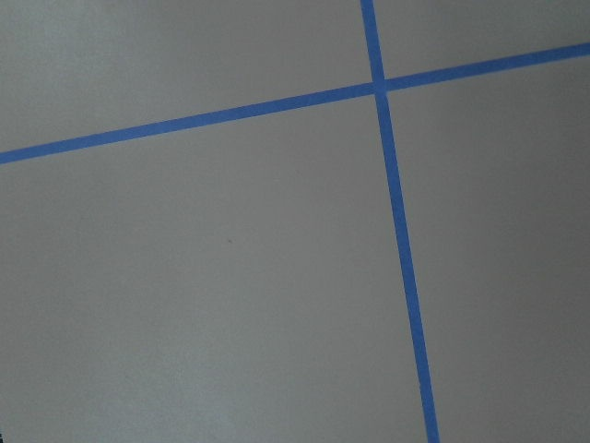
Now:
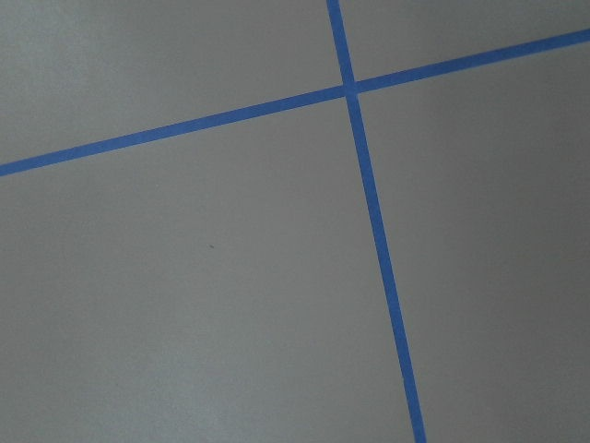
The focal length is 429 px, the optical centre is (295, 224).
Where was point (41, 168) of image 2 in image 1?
[61, 154]
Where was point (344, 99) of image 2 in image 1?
[373, 96]
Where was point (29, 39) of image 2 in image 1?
[53, 22]
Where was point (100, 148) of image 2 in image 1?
[122, 136]
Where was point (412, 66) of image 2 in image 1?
[444, 66]
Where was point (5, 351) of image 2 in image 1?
[15, 338]
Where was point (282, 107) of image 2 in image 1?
[309, 102]
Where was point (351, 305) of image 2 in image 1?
[370, 307]
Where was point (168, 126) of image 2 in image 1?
[191, 117]
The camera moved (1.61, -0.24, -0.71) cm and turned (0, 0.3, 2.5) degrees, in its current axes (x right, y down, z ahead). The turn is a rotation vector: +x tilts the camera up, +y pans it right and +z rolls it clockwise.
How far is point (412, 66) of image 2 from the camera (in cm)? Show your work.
Match in image 1: (444, 66)
Lens distortion: small
Corrected for the turn = (444, 66) rotated by (0, -0.3, -2.5) degrees = (434, 60)
Shift in x = 434 - 412 = 22 px
Pixels from centre = 434 - 295 = 139 px
Depth = (focal length * move right - pixels from centre * move ahead) / shift = (429 * 1.61 - 139 * (-0.71)) / 22 = (690.69 - (-98.69)) / 22 = 789.38 / 22 = 35.9 cm
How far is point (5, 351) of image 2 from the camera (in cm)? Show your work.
Match in image 1: (15, 338)
Lens distortion: small
Corrected for the turn = (15, 338) rotated by (0, -0.3, -2.5) degrees = (17, 351)
Shift in x = 17 - 5 = 12 px
Pixels from centre = 17 - 295 = -278 px
Depth = (focal length * move right - pixels from centre * move ahead) / shift = (429 * 1.61 - (-278) * (-0.71)) / 12 = (690.69 - 197.38) / 12 = 493.31 / 12 = 41.1 cm
